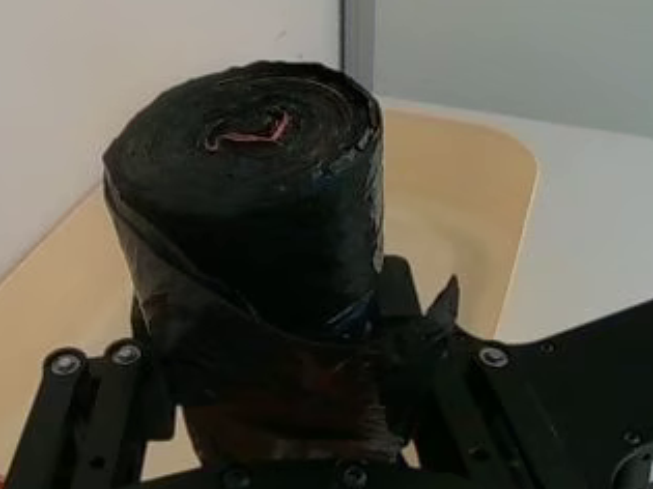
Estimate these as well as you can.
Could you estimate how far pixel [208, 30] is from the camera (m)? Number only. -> 0.63
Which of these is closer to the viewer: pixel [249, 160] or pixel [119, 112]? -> pixel [249, 160]
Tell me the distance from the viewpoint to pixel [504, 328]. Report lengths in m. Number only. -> 0.55
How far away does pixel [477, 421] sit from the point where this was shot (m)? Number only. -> 0.15
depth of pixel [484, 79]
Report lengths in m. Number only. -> 0.98
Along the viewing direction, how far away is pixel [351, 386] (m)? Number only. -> 0.14
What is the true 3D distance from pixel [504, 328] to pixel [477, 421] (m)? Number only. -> 0.41
